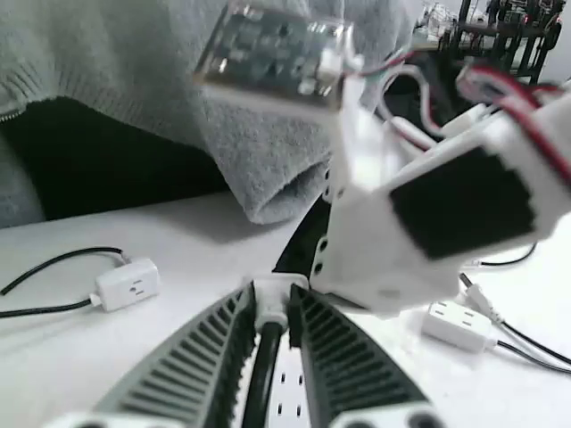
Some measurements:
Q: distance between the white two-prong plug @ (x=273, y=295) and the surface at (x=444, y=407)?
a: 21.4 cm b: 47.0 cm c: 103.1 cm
a
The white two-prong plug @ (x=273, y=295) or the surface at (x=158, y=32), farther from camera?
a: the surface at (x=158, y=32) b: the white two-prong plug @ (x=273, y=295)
a
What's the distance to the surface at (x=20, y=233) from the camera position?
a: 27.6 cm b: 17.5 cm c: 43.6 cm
c
